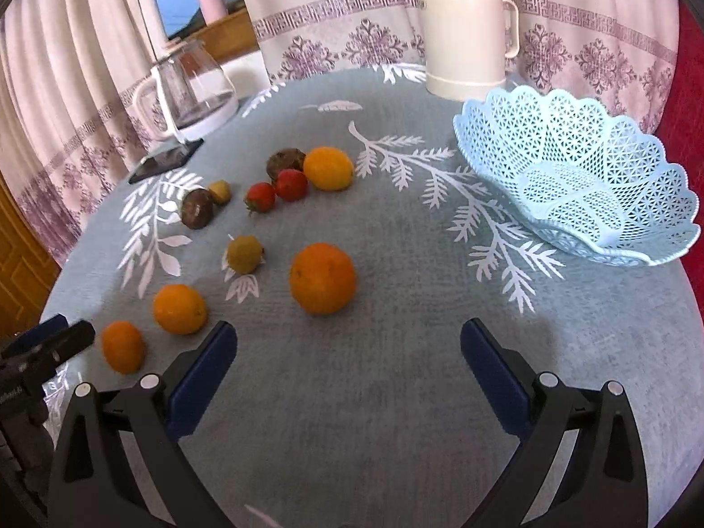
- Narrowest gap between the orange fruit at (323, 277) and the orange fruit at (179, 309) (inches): 2.6 in
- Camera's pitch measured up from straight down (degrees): 39 deg
